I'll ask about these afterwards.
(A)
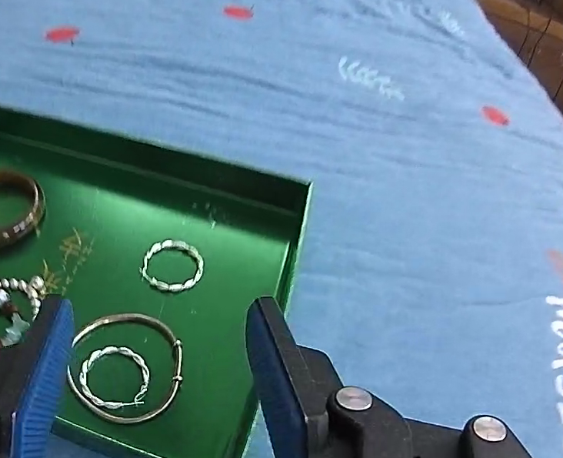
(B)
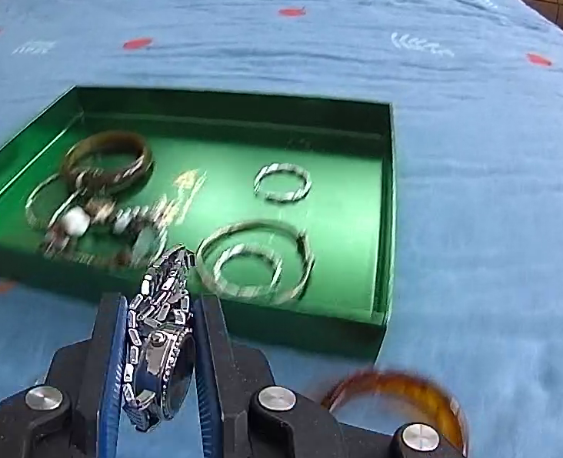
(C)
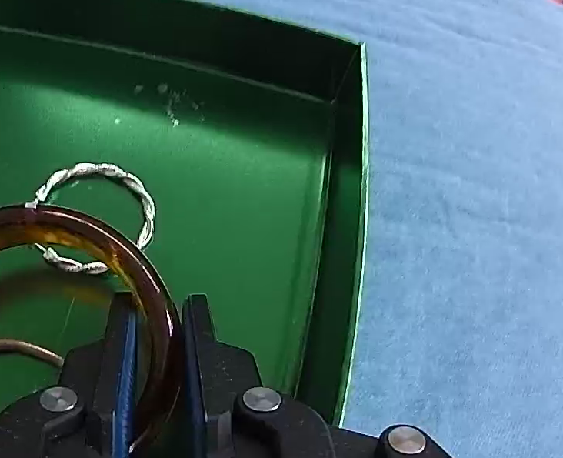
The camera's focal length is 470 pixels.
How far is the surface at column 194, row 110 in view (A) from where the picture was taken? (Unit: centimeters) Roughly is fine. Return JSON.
{"estimate_cm": 44}
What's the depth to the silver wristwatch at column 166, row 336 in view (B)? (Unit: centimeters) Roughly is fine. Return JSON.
{"estimate_cm": 11}
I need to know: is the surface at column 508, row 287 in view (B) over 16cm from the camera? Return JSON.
{"estimate": true}
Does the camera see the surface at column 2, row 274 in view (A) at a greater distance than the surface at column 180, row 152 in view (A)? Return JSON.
{"estimate": false}
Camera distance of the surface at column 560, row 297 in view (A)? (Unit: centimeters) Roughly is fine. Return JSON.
{"estimate_cm": 37}
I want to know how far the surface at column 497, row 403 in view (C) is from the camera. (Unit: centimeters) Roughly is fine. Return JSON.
{"estimate_cm": 15}
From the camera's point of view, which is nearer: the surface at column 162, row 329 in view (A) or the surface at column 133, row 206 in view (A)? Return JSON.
{"estimate": "surface at column 162, row 329 in view (A)"}
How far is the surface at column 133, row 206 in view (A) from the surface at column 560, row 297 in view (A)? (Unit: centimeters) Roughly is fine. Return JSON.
{"estimate_cm": 37}
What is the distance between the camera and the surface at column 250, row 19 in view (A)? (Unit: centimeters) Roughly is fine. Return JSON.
{"estimate_cm": 62}
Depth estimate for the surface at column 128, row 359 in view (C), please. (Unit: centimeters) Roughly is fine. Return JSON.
{"estimate_cm": 9}
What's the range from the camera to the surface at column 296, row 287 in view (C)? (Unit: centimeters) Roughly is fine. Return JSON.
{"estimate_cm": 15}
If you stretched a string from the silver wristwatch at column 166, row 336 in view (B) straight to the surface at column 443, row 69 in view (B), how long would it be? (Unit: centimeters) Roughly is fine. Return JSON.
{"estimate_cm": 52}
